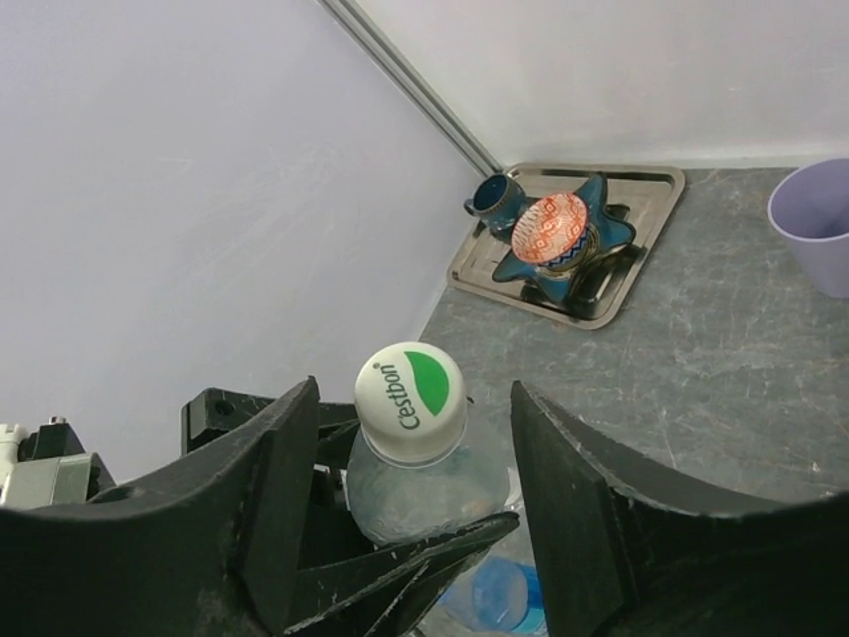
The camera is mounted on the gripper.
### Quick one: is the gripper right or left of the blue plastic bottle in the frame?
a) right b) left
b) left

### In the image, is the small white-and-green plastic cap at (411, 388) up or down from the blue plastic bottle?
a) up b) down
a) up

### With the blue plastic bottle as the destination, does the small white-and-green plastic cap at (411, 388) travel closer to the camera or farther from the camera?
a) closer b) farther
b) farther

